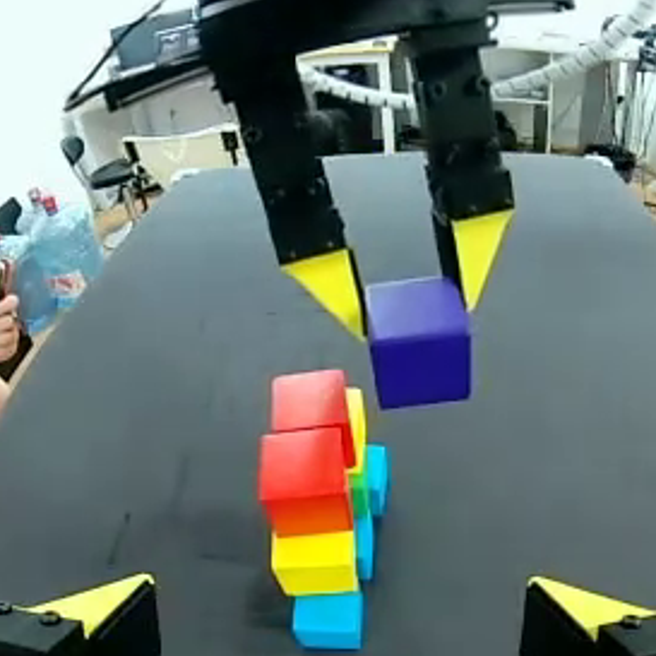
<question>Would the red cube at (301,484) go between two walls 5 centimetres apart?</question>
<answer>yes</answer>
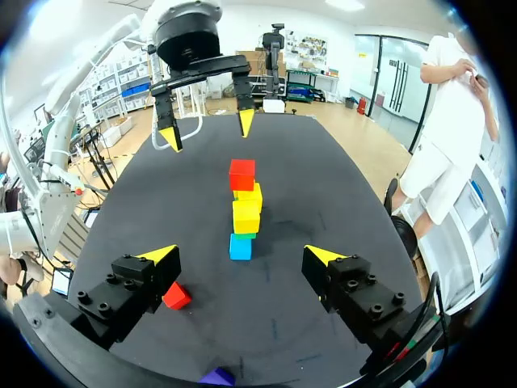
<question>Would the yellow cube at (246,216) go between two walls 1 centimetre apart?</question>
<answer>no</answer>
